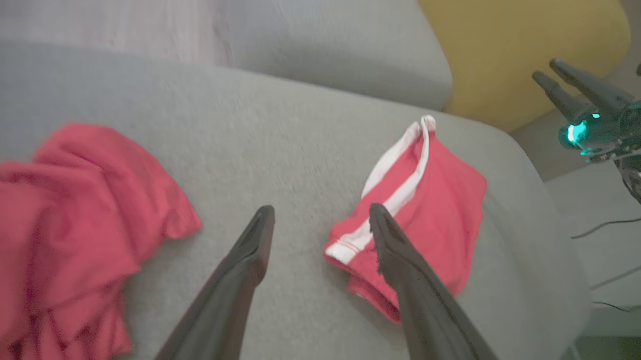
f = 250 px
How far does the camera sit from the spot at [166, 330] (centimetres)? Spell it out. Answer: Seventeen centimetres
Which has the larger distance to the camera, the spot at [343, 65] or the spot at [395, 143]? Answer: The spot at [343, 65]
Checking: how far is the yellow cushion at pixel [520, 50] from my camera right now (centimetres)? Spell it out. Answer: Sixty-one centimetres
